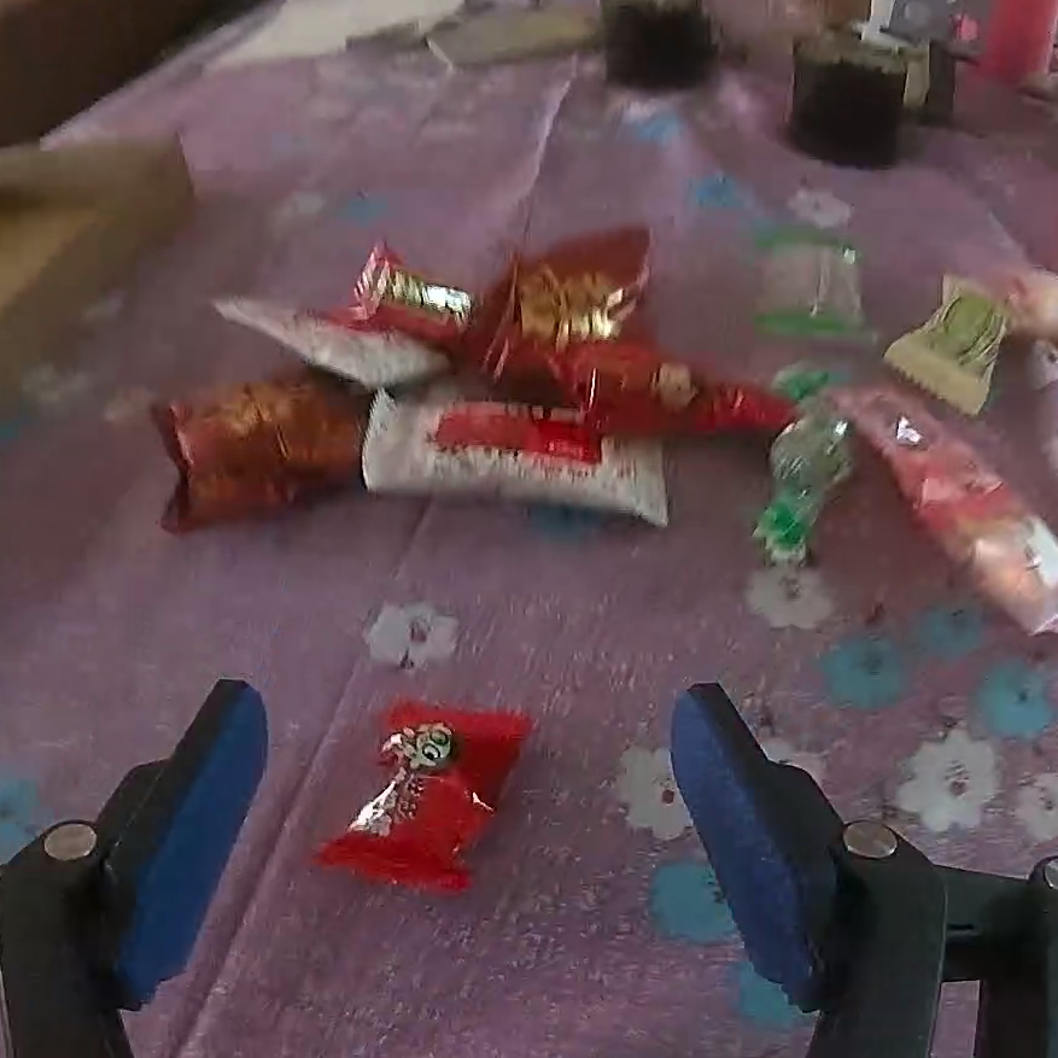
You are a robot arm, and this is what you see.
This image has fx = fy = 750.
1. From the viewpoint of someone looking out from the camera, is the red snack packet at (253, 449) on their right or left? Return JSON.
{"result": "left"}
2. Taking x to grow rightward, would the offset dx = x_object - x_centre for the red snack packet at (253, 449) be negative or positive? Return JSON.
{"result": "negative"}
